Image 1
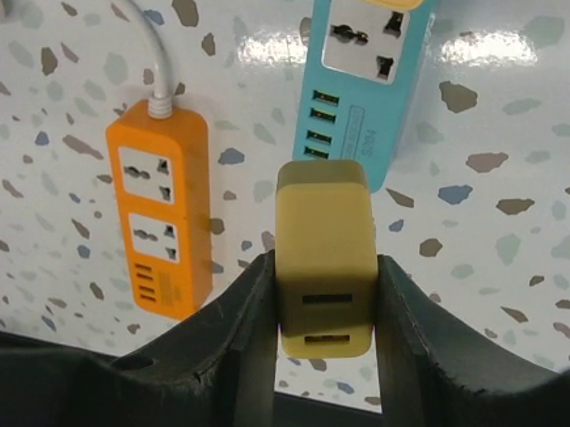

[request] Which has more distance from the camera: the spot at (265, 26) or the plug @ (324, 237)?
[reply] the spot at (265, 26)
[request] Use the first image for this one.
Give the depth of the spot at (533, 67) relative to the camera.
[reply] 22.4 centimetres
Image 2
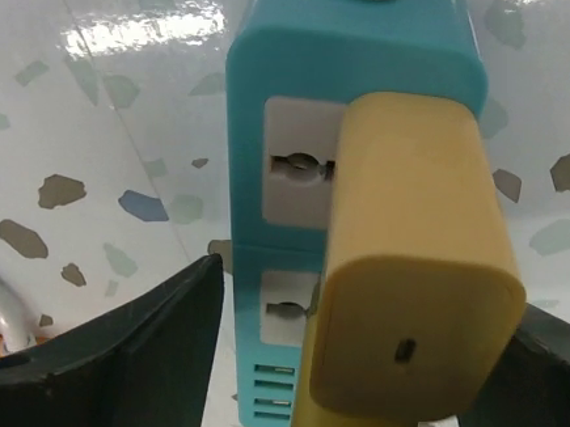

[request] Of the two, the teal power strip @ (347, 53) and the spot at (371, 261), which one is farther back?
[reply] the teal power strip @ (347, 53)
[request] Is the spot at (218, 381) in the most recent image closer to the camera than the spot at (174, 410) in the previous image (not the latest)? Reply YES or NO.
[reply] NO
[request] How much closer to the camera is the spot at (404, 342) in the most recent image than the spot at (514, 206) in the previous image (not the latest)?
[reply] 19.3 centimetres
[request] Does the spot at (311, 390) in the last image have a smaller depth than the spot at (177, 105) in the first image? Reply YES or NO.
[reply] YES
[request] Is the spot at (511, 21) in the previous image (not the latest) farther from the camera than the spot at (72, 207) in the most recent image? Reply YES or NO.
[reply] YES
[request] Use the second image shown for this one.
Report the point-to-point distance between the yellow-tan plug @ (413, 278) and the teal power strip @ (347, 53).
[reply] 4.3 centimetres
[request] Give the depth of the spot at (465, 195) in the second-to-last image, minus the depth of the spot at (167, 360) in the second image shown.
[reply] 17.1 centimetres
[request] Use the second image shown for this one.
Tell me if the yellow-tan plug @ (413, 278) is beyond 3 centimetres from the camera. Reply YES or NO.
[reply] YES
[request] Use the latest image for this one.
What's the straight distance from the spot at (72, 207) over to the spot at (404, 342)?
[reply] 12.8 centimetres
